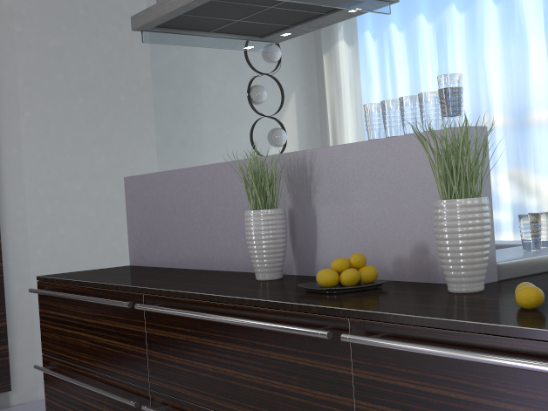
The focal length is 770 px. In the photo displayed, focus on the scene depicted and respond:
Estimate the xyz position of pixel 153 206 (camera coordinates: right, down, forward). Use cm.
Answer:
(-57, 0, 369)

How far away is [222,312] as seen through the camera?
7.66 ft

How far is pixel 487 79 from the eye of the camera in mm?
5702

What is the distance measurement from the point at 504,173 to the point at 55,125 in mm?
3128

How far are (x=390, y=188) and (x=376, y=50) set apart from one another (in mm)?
4356

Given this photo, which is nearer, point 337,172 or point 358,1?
point 337,172

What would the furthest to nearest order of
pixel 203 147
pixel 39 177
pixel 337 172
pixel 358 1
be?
pixel 203 147 → pixel 39 177 → pixel 358 1 → pixel 337 172

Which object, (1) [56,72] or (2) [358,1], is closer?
(2) [358,1]

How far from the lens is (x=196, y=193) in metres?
3.35

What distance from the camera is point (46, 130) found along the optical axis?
4.93m

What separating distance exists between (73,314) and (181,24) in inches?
60.3

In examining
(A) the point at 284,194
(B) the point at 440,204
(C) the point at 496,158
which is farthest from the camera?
(C) the point at 496,158

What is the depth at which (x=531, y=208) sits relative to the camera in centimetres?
544

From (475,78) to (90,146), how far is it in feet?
9.31

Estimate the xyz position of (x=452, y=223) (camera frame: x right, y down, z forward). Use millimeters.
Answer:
(459, 47, 1978)

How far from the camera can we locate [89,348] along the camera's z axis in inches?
125

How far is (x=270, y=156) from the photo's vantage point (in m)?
2.90

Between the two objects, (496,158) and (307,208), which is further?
(496,158)

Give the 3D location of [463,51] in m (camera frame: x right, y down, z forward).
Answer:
(1.43, -1.16, 5.78)

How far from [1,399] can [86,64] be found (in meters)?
2.16

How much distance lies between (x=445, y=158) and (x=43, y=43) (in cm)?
363

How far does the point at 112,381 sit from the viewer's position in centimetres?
302

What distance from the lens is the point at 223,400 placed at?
2.36 m
